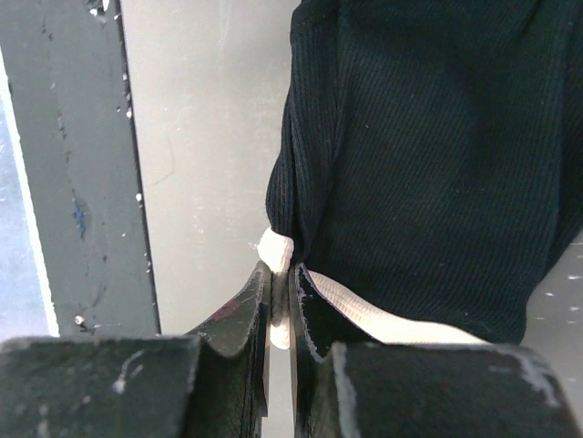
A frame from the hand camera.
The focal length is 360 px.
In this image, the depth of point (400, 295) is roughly 14 cm.
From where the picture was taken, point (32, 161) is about 27 cm away.
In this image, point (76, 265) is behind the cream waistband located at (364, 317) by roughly 14 cm.
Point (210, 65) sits 20 cm from the camera.
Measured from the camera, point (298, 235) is 13 cm away.
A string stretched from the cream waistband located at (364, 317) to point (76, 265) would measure 24 cm.
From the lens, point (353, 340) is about 7 cm away.
